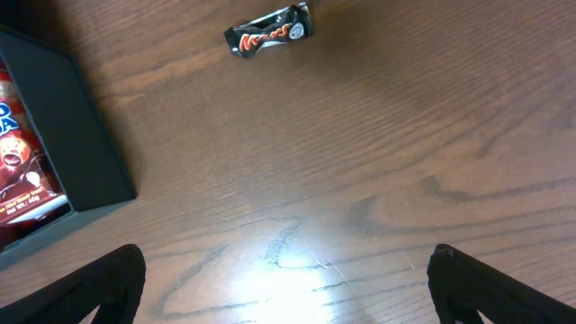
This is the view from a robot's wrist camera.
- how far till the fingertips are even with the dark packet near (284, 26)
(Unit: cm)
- about 21.9 cm
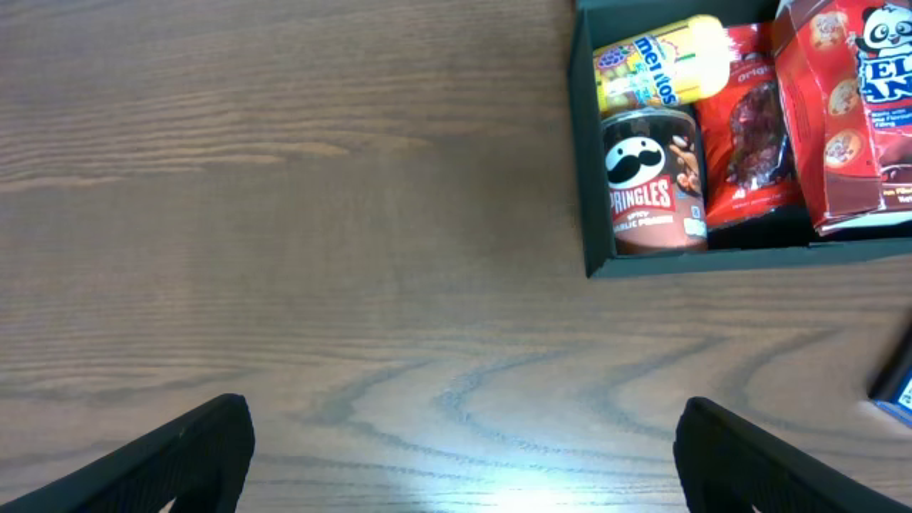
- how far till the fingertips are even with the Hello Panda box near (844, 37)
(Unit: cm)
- about 22.0 cm
